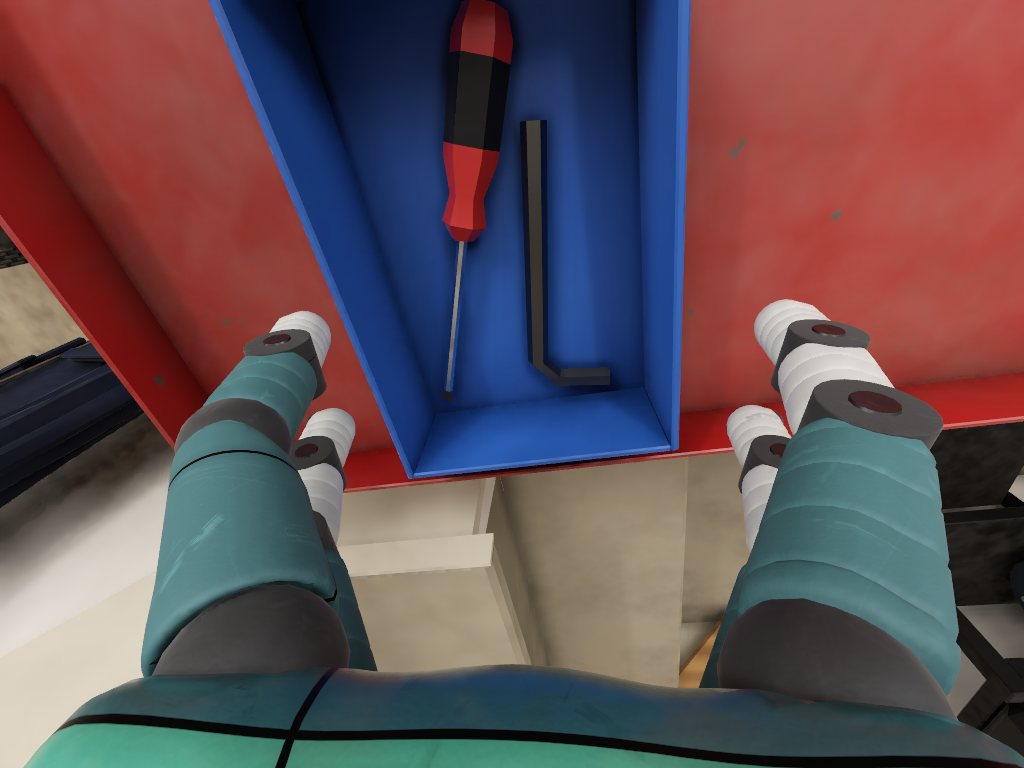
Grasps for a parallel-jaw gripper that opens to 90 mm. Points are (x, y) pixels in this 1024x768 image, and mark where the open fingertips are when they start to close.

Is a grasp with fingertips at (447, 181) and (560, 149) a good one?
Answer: No

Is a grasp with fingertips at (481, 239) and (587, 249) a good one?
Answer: Yes

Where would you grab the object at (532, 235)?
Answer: [[503, 291], [568, 269]]

